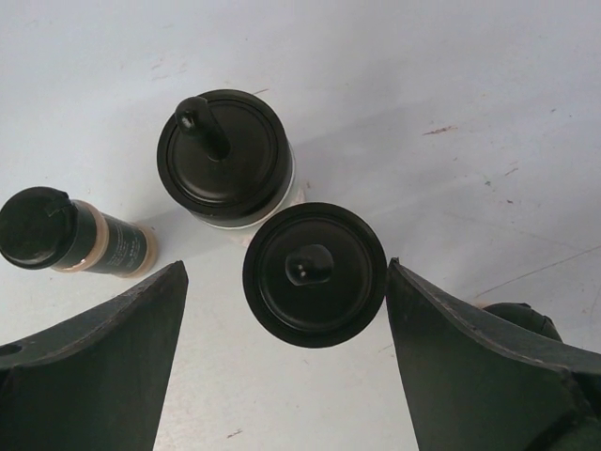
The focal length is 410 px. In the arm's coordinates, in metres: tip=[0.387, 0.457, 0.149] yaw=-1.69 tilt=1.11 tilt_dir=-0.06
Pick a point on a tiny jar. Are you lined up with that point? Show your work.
Tiny jar: pixel (225, 155)
Where the gripper would land if lowered vertically: (284, 271)
Error right in the picture ≈ -0.028 m
Error up in the picture ≈ 0.053 m
Picture right, in the arm's axes = (cos(yaw), sin(yaw)) = (cos(-1.69), sin(-1.69)) = (-0.119, -0.993)
Picture up, in the arm's axes = (-sin(yaw), cos(yaw)) = (0.993, -0.119)
Move = error right × picture right + error up × picture up = -0.028 × (-0.119, -0.993) + 0.053 × (0.993, -0.119) = (0.056, 0.021) m
Goal = tip + move = (0.387, 0.457) + (0.056, 0.021) = (0.443, 0.478) m
Distance to move = √(0.056² + 0.021²) = 0.060 m
Lined up (within 0.02 m)? 0.060 ≥ 0.02, so no
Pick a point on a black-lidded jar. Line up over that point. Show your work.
Black-lidded jar: pixel (54, 232)
Where the gripper would land if lowered vertically: (284, 271)
Error right in the picture ≈ -0.112 m
Error up in the picture ≈ 0.022 m
Picture right, in the arm's axes = (cos(yaw), sin(yaw)) = (cos(-1.69), sin(-1.69)) = (-0.119, -0.993)
Picture up, in the arm's axes = (-sin(yaw), cos(yaw)) = (0.993, -0.119)
Move = error right × picture right + error up × picture up = -0.112 × (-0.119, -0.993) + 0.022 × (0.993, -0.119) = (0.035, 0.109) m
Goal = tip + move = (0.387, 0.457) + (0.035, 0.109) = (0.422, 0.566) m
Distance to move = √(0.035² + 0.109²) = 0.114 m
Already lined up (within 0.02 m)? 0.114 ≥ 0.02, so no
